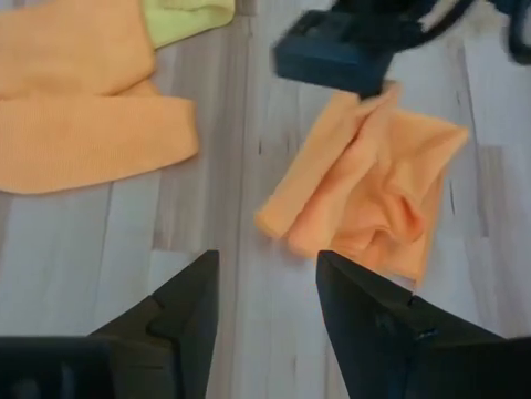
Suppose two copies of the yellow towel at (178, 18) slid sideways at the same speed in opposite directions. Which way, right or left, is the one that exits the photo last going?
right
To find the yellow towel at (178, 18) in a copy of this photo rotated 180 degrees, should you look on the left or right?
right
